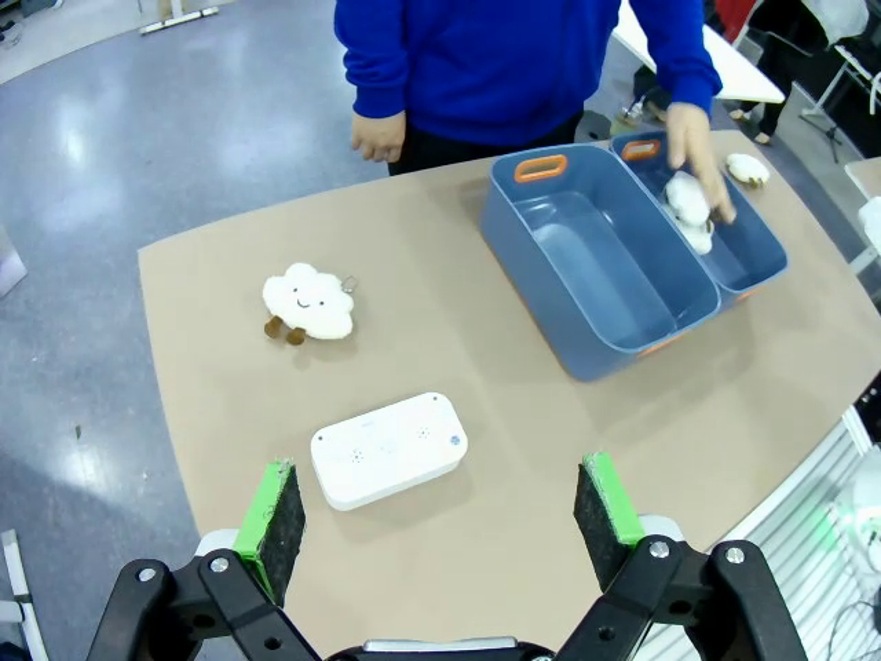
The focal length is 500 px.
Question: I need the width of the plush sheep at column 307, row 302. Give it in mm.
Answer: Approximately 92 millimetres.

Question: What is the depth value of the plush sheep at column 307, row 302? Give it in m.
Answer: I'd say 0.495 metres.

